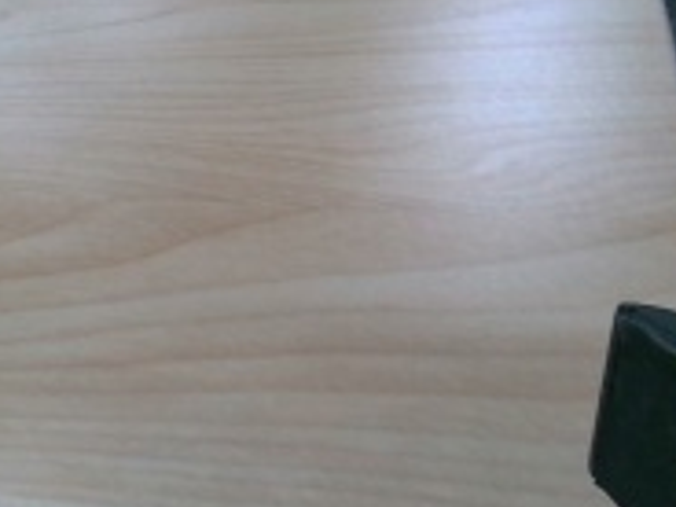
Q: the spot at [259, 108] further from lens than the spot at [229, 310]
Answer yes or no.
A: Yes.
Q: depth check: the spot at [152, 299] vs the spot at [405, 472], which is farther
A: spot at [152, 299]
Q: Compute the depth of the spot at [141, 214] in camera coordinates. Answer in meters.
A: 0.203
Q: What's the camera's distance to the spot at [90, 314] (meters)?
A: 0.180
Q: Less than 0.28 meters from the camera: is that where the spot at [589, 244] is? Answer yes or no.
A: Yes.
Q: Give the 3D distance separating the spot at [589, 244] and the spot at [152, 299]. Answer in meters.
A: 0.100
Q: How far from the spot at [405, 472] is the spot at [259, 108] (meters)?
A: 0.120
